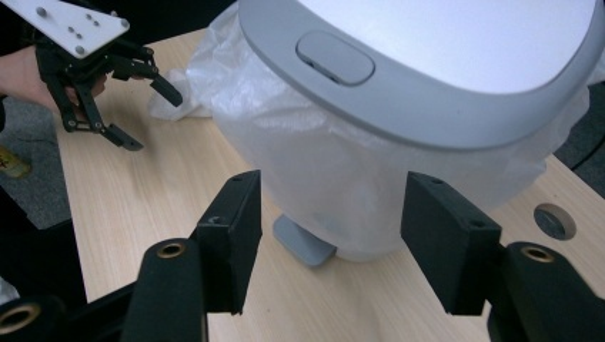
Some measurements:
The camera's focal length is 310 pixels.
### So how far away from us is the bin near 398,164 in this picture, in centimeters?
14.5 cm

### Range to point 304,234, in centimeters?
33.0 cm

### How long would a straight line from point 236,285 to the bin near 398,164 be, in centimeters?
9.9 cm

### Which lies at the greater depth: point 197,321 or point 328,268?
Point 328,268

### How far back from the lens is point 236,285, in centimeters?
7.3 cm

